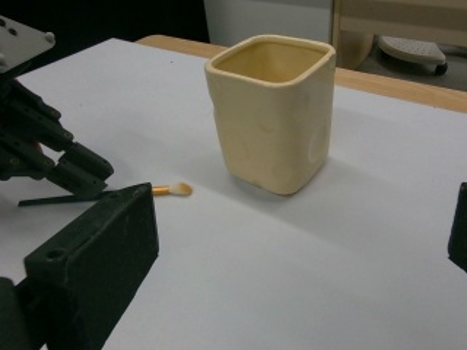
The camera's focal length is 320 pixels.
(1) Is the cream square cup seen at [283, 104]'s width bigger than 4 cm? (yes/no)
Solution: Yes.
